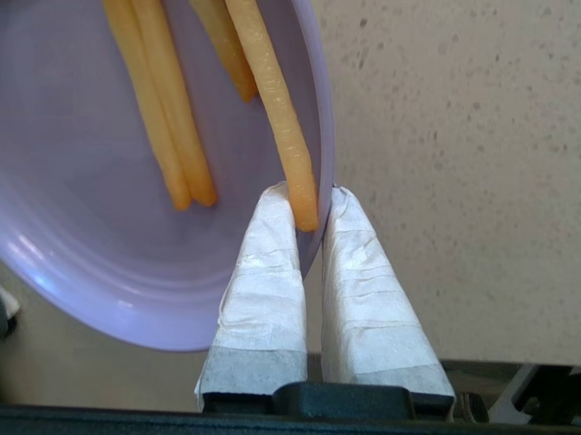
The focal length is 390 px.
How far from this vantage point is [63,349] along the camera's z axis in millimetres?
301

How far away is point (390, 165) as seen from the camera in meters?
0.215

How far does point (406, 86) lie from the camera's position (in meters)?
0.195

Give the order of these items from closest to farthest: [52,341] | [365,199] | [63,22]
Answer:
[63,22] → [365,199] → [52,341]

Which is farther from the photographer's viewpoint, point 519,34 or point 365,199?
point 365,199

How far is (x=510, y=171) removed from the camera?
0.208 m

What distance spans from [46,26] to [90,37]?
2.3 centimetres

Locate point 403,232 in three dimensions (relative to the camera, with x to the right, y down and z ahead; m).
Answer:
(0.066, 0.009, 0.233)

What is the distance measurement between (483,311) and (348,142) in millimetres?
142

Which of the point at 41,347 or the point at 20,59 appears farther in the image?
the point at 41,347

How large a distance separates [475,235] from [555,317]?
80mm

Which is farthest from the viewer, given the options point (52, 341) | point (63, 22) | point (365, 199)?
point (52, 341)

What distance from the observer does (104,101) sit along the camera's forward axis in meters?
0.184

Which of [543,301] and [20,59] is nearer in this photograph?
[20,59]

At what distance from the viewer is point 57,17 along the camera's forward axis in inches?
6.87

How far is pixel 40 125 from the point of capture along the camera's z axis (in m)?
0.189

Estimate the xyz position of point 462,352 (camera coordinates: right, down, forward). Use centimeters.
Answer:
(11.7, 9.3, 27.3)

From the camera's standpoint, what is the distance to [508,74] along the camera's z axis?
0.612ft

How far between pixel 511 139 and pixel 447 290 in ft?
0.324

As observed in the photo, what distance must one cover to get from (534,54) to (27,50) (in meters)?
0.236

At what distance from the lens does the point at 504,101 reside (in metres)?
0.192

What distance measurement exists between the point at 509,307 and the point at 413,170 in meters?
0.113

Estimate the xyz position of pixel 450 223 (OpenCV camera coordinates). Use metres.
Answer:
(0.091, 0.003, 0.227)
